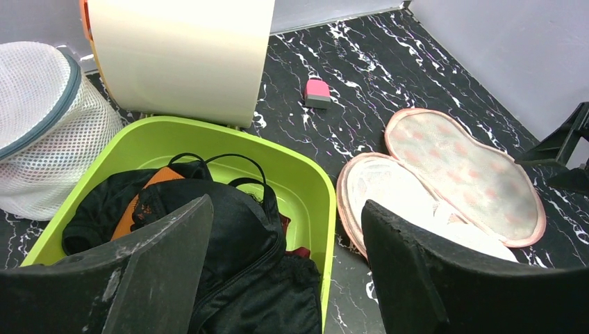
Depth estimate for the surface at x=317, y=215, please.
Estimated at 384 millimeters.
What's the distance from my viewpoint to the surface at x=80, y=195?
The depth is 304 millimeters.
Quick one: the surface at x=403, y=58 or the surface at x=495, y=149, which is farther out from the camera?
The surface at x=403, y=58 sits farther back.
what depth is the surface at x=550, y=146 at
The depth is 458 millimeters.
distance camera the surface at x=363, y=62
Approximately 632 millimeters.
